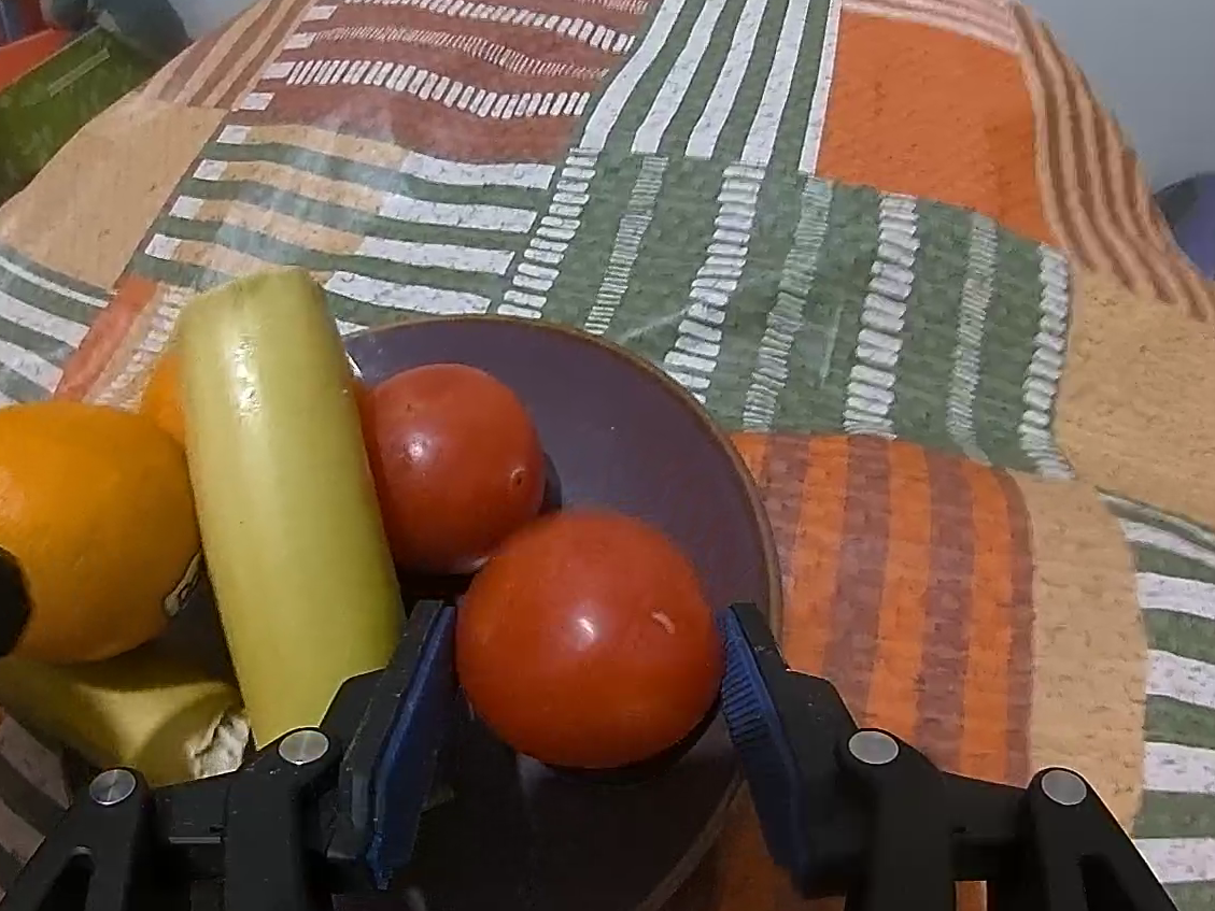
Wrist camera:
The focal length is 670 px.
Query: How wide should I open the fingers to get around the tomato at (587, 628)? Tell me briefly.
Result: Around 0.044 meters, I'd say.
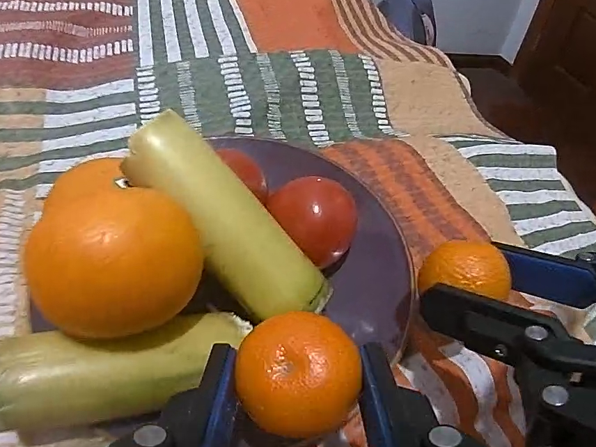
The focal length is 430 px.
Query: How wide should I open the fingers to get around the big orange at (296, 371)? Tell me briefly.
Result: Around 0.032 meters, I'd say.
